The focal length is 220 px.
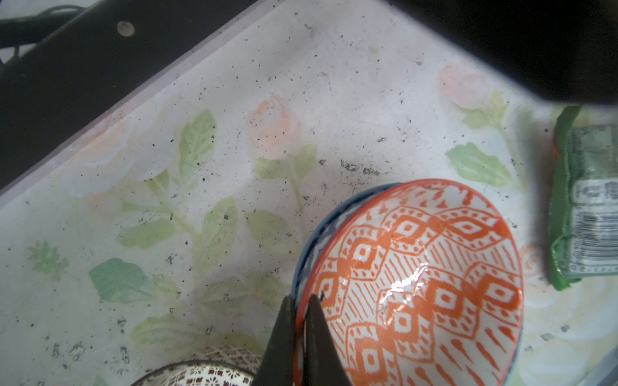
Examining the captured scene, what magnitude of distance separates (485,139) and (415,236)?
109 mm

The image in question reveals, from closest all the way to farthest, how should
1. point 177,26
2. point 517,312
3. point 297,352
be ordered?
1. point 297,352
2. point 517,312
3. point 177,26

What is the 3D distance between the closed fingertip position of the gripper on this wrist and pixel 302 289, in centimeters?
1.6

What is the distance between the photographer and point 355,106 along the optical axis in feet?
0.583

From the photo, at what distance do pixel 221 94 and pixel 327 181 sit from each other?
0.362 feet

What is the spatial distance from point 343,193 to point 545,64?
0.646 feet

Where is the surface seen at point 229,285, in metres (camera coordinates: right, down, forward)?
(-0.055, 0.071, 0.165)

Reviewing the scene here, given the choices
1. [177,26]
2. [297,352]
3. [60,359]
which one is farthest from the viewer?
[60,359]

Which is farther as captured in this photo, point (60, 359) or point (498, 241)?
point (60, 359)

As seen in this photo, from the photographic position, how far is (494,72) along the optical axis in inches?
7.05

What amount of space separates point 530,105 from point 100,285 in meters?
0.366

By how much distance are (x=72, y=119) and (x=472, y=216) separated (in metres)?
0.256

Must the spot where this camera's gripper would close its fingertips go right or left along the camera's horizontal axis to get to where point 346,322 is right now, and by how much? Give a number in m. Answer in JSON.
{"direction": "right", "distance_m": 0.027}

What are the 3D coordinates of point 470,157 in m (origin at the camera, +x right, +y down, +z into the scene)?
(0.135, -0.021, 0.173)

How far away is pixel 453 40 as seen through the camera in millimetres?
182

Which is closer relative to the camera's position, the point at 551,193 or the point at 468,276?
the point at 468,276

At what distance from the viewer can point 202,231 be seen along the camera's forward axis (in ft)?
0.555

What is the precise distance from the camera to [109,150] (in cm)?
17.6

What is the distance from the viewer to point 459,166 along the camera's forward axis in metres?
0.172

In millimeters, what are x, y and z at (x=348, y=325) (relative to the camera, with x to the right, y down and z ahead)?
(28, 76, 126)

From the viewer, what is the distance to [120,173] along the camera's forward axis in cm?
17.4

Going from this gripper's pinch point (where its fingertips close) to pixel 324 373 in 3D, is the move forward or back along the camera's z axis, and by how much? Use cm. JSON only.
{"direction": "back", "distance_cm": 3.7}

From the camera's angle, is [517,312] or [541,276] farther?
[541,276]

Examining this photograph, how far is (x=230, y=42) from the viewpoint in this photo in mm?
184

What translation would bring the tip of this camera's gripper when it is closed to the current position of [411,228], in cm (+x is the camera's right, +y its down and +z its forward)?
(6.8, -2.6, 3.8)

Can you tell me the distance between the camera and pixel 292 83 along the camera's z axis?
180 mm

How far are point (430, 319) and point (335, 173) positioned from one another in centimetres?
10.6
